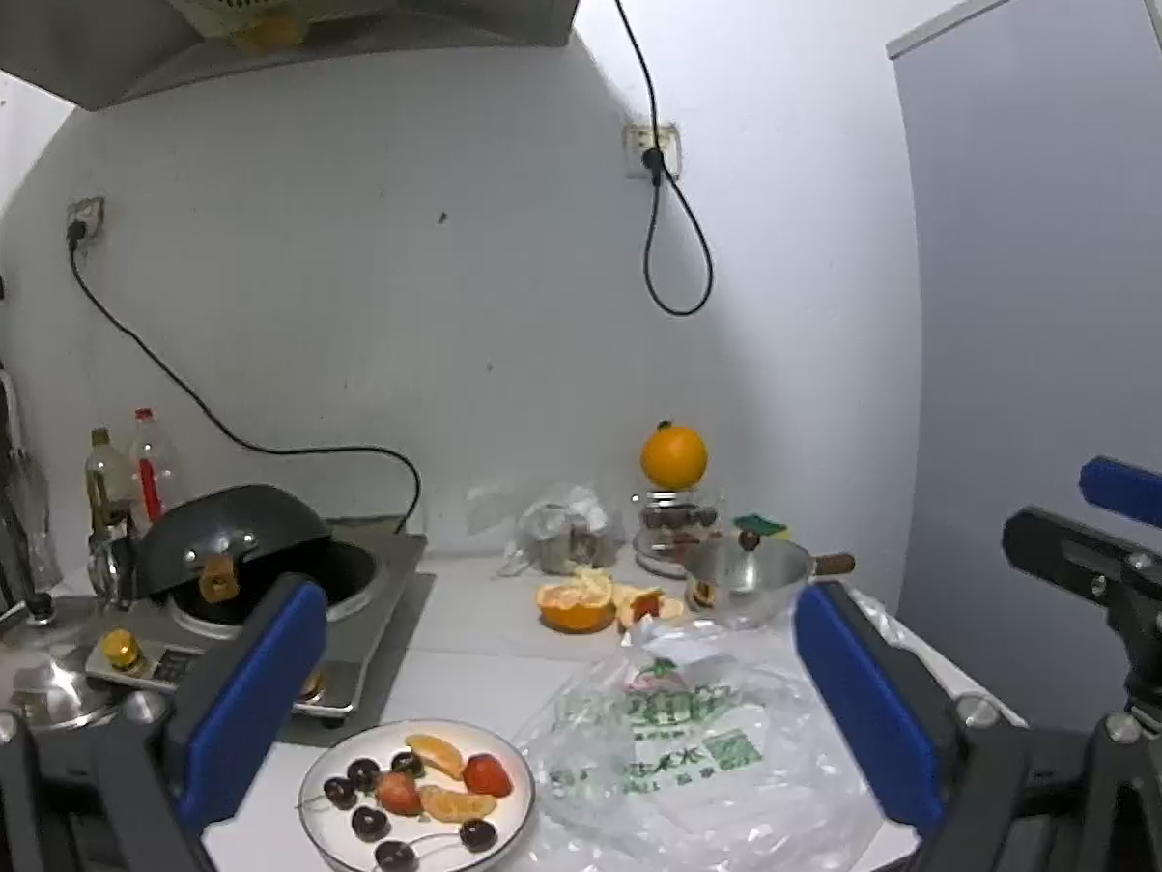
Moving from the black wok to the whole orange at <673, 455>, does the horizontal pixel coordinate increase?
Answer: Yes
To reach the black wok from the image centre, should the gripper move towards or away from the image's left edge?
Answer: Towards
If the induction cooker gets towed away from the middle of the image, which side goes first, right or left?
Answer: Left
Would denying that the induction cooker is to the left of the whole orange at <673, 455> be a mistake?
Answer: Yes
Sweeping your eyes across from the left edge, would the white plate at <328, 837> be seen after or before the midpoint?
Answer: Before
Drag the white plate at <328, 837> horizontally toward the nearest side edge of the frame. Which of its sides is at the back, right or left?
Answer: Right
